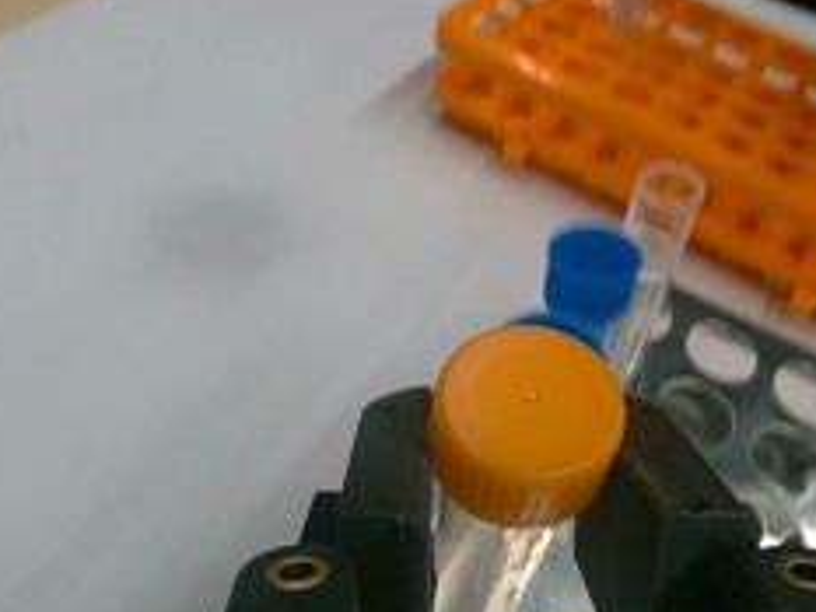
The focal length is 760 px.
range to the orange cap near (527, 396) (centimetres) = 8.5
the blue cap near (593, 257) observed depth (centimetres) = 13.2
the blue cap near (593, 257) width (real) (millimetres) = 15
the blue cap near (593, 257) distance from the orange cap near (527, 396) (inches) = 2.2
